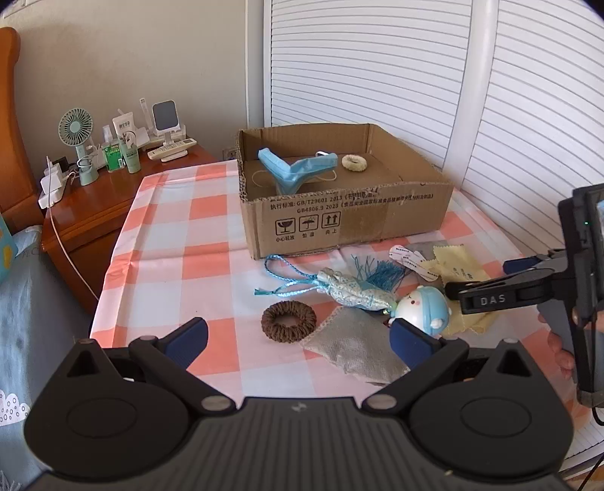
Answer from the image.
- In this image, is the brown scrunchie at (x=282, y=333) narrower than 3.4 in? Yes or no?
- Yes.
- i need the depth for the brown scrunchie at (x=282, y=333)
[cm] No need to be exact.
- About 23 cm.
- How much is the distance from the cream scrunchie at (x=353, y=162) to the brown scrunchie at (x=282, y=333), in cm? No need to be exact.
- About 32 cm.
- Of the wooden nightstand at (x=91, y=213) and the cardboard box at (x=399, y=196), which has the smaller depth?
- The cardboard box.
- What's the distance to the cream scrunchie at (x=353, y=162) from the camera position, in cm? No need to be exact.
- About 44 cm.
